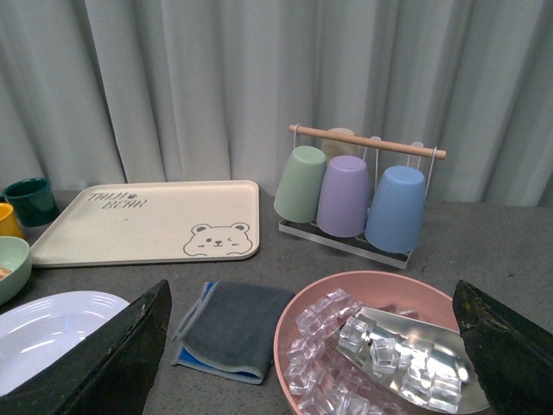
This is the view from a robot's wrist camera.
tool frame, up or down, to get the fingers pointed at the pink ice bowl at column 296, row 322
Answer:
down
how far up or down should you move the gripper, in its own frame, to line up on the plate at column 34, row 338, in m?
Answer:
0.267 m down
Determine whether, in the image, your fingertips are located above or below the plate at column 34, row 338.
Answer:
above
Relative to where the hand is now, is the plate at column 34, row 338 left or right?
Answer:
left
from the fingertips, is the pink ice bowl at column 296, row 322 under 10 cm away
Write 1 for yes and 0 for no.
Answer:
0
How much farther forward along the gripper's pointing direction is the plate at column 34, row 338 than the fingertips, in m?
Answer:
approximately 0.201 m
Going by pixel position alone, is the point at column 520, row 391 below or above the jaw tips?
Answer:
below
